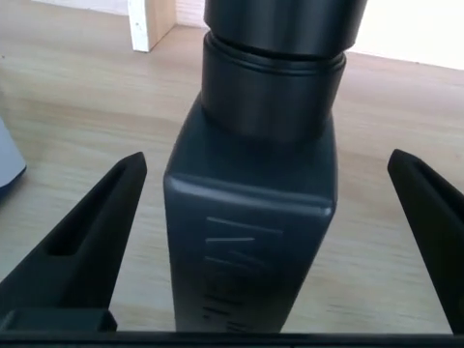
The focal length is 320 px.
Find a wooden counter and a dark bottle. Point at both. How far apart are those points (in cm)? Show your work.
Wooden counter: pixel (441, 115), depth ≈ 31.2 cm
Dark bottle: pixel (252, 202), depth ≈ 5.6 cm
Offset in the image plane ≈ 20.2 cm
Depth offset = 31.2 - 5.6 = 25.6 cm
Distance = sqrt(offset in the image plane^2 + depth offset^2) = sqrt(20.2^2 + 25.6^2) = 32.6 cm
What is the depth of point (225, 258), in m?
0.068
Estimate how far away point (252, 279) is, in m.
0.072
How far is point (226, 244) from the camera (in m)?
0.064
